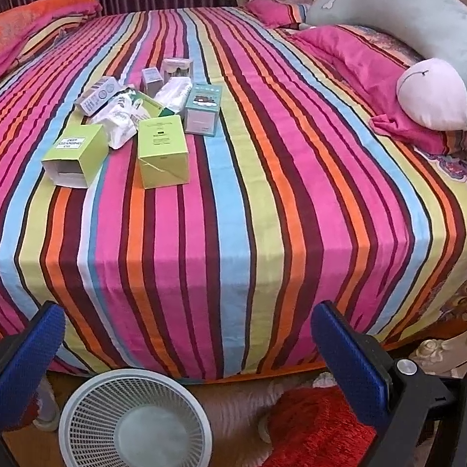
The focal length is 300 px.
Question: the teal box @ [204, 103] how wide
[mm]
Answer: That'd be about 48 mm.

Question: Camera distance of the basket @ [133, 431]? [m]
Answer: The depth is 0.540 m.

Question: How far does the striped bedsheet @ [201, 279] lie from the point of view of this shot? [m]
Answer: It's about 0.304 m away.

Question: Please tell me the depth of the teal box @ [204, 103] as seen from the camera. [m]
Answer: Roughly 0.397 m.

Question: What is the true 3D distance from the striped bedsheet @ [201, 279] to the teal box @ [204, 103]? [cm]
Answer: I'd say 24.3 cm.

